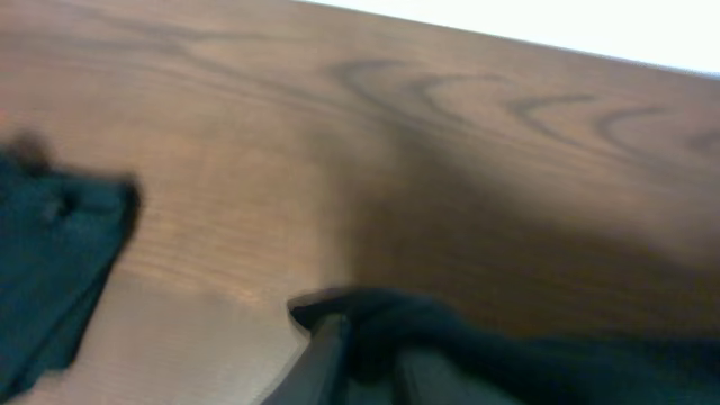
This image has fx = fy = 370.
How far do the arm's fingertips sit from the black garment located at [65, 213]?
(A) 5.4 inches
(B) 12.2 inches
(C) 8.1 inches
B
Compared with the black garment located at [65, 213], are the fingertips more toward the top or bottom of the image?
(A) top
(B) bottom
B
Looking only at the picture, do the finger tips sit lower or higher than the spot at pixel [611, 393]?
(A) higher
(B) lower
A
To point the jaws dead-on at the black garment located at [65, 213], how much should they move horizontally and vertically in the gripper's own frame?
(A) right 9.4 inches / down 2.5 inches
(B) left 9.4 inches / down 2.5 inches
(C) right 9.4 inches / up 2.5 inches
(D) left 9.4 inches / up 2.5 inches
B
